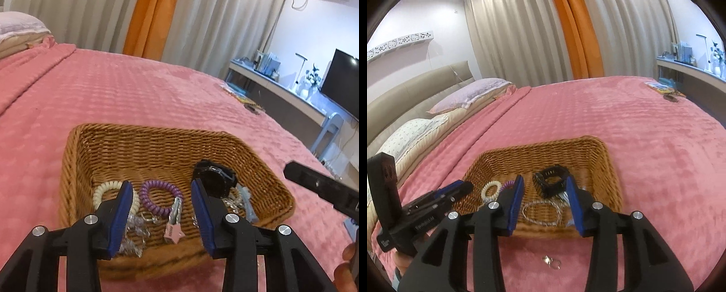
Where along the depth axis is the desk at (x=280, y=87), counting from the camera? Approximately 1377 millimetres.
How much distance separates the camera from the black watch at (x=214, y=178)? 222 millimetres from the camera.
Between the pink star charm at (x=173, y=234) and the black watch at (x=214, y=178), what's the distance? It comes to 87 millimetres.
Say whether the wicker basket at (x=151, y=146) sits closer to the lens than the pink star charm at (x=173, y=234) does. No.
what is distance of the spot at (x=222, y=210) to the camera Maybe 87 millimetres.
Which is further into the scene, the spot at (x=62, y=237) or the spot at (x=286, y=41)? the spot at (x=286, y=41)
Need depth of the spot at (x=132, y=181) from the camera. The camera is 228 millimetres from the spot at (x=132, y=181).
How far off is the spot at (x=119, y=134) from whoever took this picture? It's about 233 millimetres away.
